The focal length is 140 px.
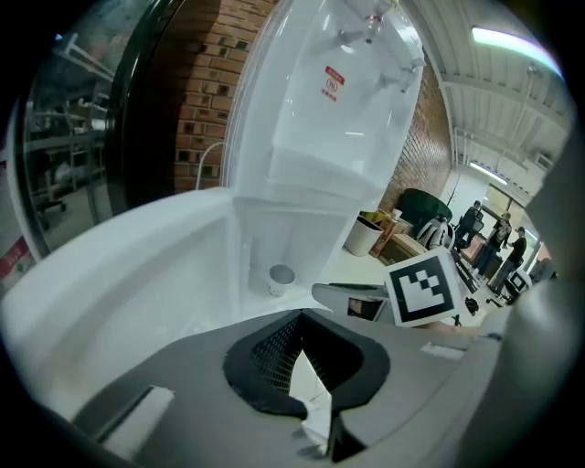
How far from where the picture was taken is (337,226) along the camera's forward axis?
336 millimetres

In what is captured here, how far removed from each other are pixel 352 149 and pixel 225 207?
187mm

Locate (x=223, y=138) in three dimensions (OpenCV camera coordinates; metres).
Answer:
(-0.295, -0.400, 0.463)

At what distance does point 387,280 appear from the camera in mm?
125

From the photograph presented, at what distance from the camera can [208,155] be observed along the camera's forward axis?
47.4 cm

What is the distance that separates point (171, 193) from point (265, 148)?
56.4 cm

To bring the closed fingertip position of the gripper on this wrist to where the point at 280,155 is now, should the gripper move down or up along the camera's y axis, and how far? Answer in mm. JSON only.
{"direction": "up", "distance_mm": 128}

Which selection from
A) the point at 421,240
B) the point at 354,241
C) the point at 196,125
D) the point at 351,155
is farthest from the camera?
the point at 421,240

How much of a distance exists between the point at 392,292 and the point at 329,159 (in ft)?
0.569

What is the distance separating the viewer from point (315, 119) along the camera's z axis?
0.126m

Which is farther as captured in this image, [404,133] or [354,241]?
[354,241]

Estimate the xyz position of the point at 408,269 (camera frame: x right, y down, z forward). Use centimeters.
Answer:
(11.3, 3.4, 11.3)

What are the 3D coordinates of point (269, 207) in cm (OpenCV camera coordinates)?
(-2.8, -3.0, 14.9)

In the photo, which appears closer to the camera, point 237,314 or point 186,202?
point 186,202

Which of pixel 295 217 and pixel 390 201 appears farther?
pixel 390 201

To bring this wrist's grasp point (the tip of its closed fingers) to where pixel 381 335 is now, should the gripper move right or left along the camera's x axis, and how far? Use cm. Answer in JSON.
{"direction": "right", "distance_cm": 3.8}

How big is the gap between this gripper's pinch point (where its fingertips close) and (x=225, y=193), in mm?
121

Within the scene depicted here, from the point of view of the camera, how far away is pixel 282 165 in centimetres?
12.3

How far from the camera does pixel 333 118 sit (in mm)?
136

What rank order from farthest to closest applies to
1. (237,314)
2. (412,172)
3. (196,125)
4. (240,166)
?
(412,172) > (196,125) > (237,314) > (240,166)

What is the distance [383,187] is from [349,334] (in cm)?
28.1

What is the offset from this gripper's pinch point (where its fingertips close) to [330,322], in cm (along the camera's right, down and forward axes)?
(1.5, 0.3, -3.0)

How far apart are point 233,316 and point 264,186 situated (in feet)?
0.923

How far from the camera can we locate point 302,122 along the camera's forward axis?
11.8cm

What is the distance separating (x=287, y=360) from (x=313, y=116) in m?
0.225

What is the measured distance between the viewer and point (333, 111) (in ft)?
0.428

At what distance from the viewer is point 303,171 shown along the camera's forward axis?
13.1 cm
